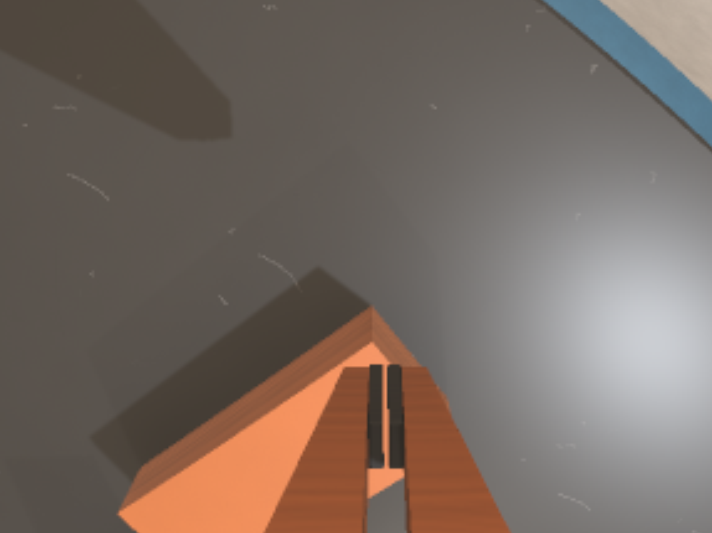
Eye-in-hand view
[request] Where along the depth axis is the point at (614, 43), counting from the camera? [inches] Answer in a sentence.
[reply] The point at (614, 43) is at a depth of 38in.
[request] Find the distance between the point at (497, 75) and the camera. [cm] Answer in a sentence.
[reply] The point at (497, 75) sits 18cm from the camera.
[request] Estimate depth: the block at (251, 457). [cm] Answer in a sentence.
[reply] From where the picture was taken, the block at (251, 457) is about 19cm away.
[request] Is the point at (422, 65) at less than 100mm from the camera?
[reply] No
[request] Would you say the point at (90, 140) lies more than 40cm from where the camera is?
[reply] No
